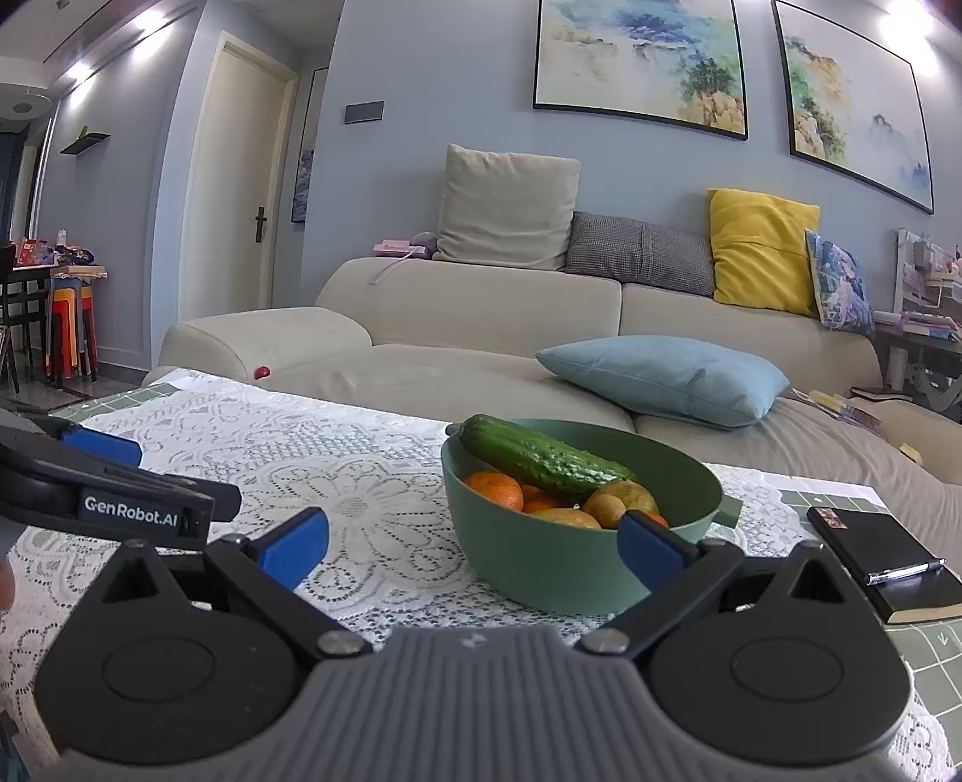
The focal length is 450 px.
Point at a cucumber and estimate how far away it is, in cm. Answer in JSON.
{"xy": [526, 455], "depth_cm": 31.6}
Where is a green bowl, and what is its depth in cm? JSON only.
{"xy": [549, 566], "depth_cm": 22.7}
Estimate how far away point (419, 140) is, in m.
1.486
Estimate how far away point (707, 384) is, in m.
0.684
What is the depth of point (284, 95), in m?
2.505
